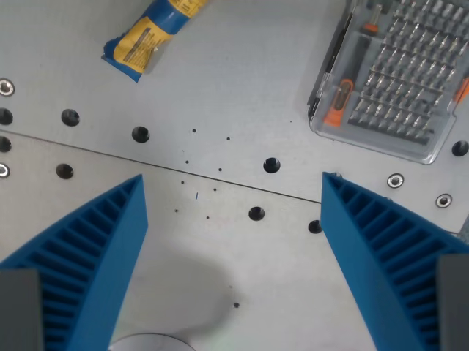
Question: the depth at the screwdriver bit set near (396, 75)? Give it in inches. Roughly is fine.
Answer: It's about 17 inches away.

